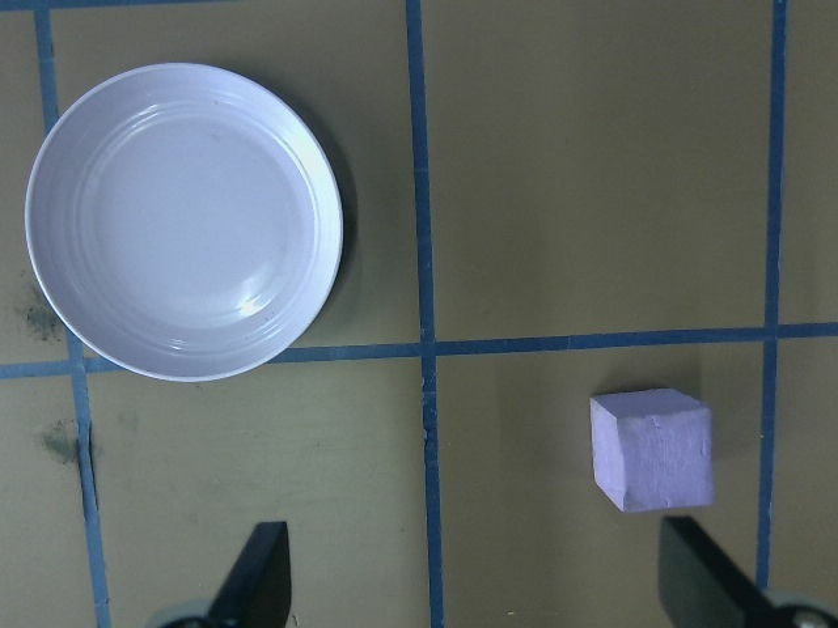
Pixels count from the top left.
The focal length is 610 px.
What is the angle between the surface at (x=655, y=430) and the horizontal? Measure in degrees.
2
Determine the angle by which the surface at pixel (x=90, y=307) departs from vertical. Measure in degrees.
50
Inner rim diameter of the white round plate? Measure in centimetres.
18.8
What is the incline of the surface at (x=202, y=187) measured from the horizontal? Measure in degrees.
1
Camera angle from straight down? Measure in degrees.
7
